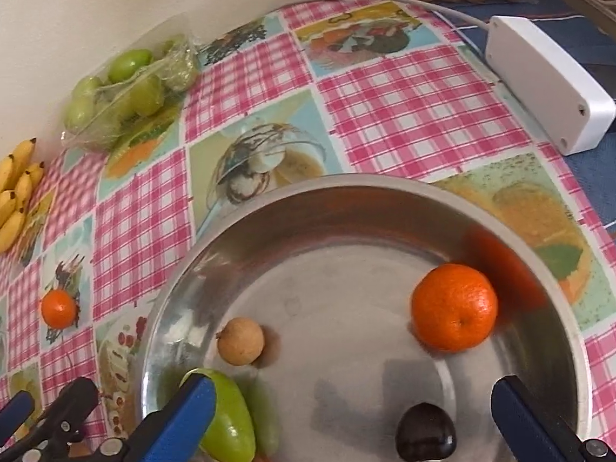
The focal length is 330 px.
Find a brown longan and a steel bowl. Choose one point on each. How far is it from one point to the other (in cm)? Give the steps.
Brown longan: at (240, 340), depth ≈ 16.6 cm
Steel bowl: at (453, 217), depth ≈ 15.3 cm
Gap across the image ≈ 12.4 cm
Depth gap = 16.6 − 15.3 = 1.3 cm
Straight-line distance = √(gap across the image² + depth gap²) = √(12.4² + 1.3²) = 12.5 cm
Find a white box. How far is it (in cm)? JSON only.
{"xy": [550, 81], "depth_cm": 15.8}
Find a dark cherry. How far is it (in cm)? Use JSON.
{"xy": [424, 432], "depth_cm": 13.2}
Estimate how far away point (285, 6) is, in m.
0.303
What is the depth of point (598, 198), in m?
0.167
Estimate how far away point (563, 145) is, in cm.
17.6
